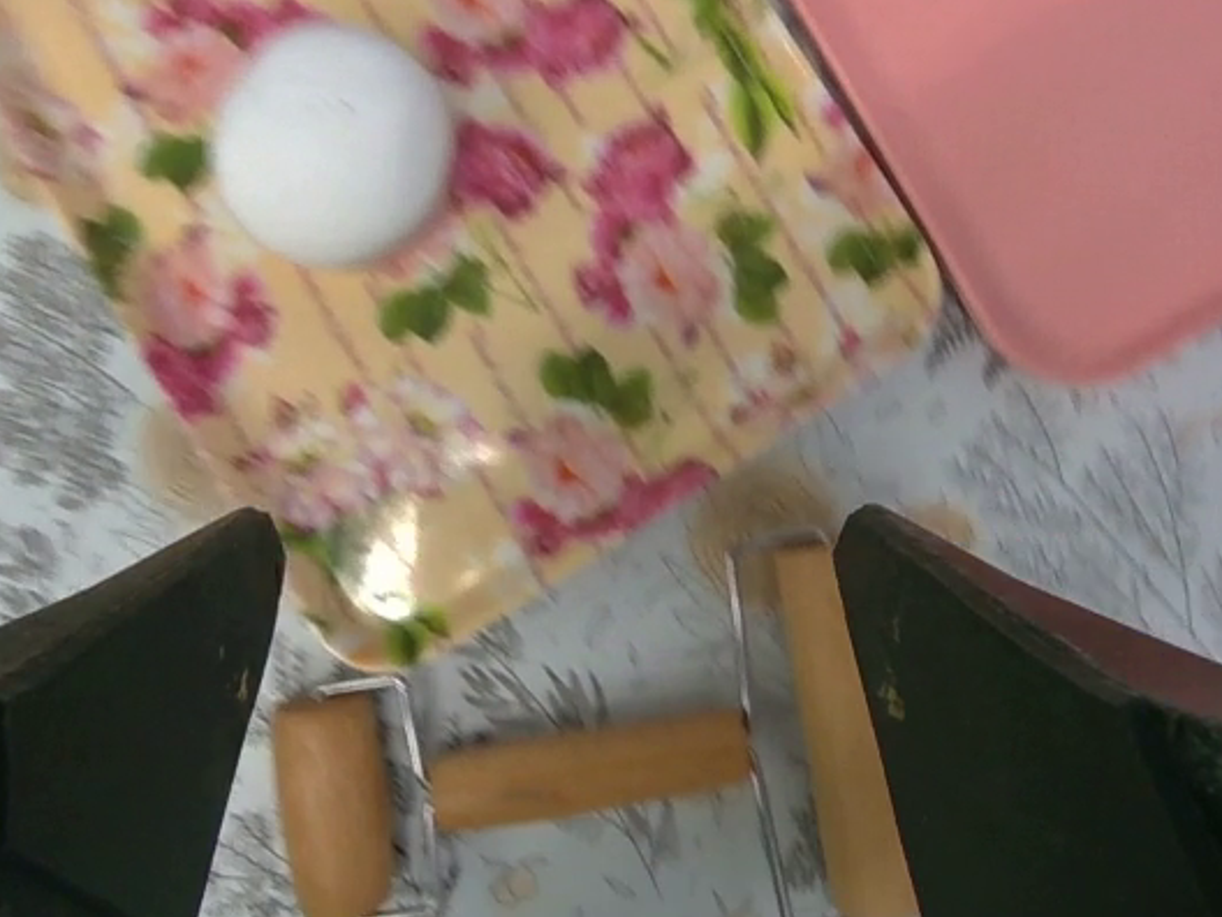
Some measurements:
Question: If each object's y is its pixel distance from the top edge of the image, which is nearer zero, the wooden handle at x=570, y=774 or the smooth white dough?
Answer: the smooth white dough

Question: When the smooth white dough is dragged toward the photo's centre, which side of it leads, right or left?
Answer: right

Question: Suppose the robot spins its wrist half a turn around the camera's viewing axis. Would the wooden handle then appear left or right of the smooth white dough?
Answer: left

Question: If pixels are streamed from the bottom row upward, does the wooden handle arrive after the smooth white dough?
Answer: no

